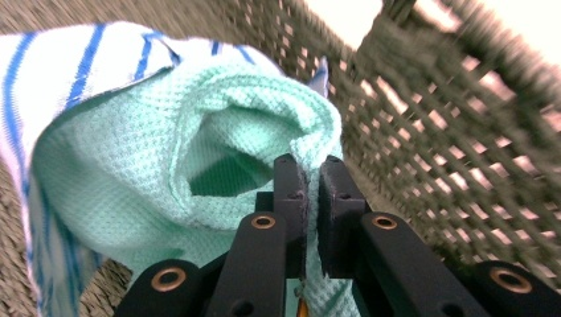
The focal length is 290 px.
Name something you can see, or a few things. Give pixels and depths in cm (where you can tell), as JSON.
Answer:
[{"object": "basket wall", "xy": [463, 132], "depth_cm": 10.0}, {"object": "mint green waffle cloth", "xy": [132, 159]}]

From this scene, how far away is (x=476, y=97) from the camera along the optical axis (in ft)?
0.285

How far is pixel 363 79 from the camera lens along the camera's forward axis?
0.404ft

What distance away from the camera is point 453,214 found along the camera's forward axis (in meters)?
0.137

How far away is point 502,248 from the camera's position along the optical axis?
0.123m

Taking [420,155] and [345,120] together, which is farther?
[345,120]

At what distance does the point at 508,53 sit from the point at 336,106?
0.087m

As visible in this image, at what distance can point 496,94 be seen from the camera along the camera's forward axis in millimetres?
81

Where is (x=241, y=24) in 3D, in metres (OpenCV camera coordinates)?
(-0.025, -0.086, 0.182)

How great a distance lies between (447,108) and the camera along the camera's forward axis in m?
0.099

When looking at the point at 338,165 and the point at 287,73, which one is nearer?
the point at 338,165

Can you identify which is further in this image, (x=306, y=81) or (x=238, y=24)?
(x=238, y=24)

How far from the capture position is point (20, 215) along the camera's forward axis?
0.149 metres

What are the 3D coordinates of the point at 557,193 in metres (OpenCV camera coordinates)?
(0.084, 0.011, 0.087)

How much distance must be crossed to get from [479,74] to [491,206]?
0.060 m

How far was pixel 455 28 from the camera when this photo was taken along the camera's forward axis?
3.05 inches

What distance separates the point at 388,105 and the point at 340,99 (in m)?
0.031
